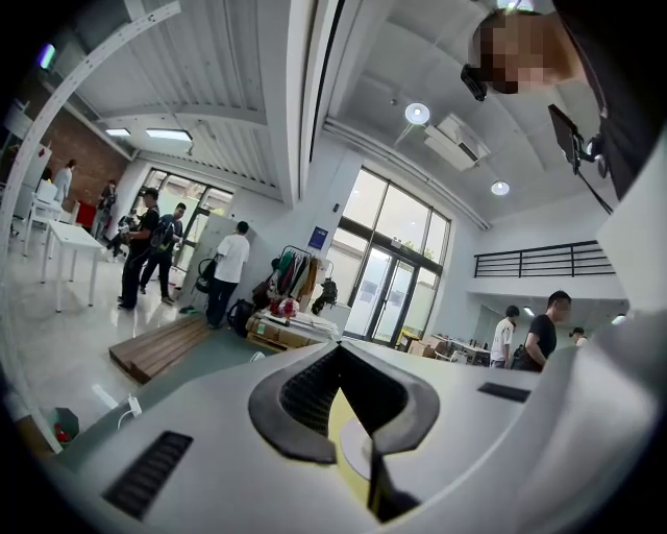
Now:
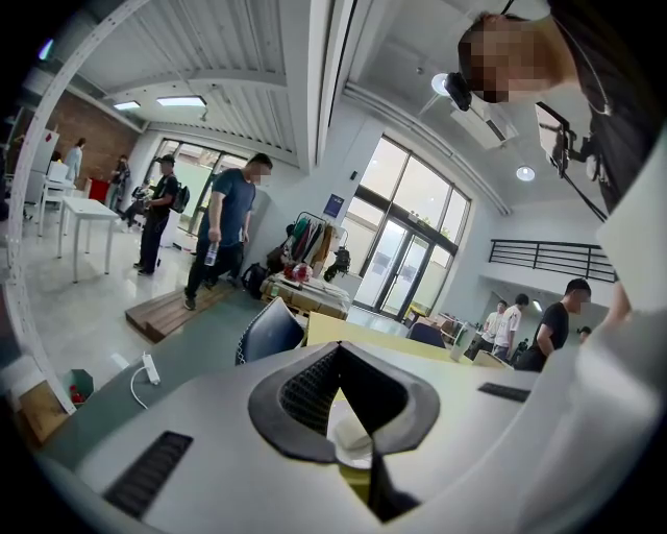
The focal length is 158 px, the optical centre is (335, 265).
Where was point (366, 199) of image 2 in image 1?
[349, 230]
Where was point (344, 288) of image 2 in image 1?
[332, 320]
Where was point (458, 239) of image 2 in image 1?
[441, 259]
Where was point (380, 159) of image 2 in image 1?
[361, 189]
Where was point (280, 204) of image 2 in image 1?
[265, 239]
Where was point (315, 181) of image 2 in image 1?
[299, 215]
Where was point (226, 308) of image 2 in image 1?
[211, 347]
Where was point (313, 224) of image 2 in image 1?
[298, 257]
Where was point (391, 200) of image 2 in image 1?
[373, 229]
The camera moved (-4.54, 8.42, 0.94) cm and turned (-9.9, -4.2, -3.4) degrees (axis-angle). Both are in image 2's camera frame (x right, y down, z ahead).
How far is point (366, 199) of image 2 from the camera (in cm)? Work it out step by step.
Same point in image 1: (349, 230)
Lens distortion: small
With the camera's turn undone = (349, 230) rotated by (9.9, 4.2, 3.4) degrees = (365, 201)
Disparity in y = 201 - 199 = 2 px, too small to triangulate
Depth ≈ 354.4 cm
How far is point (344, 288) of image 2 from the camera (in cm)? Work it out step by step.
Same point in image 1: (332, 320)
Lens distortion: small
With the camera's turn undone = (332, 320) rotated by (9.9, 4.2, 3.4) degrees = (341, 291)
Disparity in x = 341 - 344 = -3 px, too small to triangulate
Depth ≈ 321.0 cm
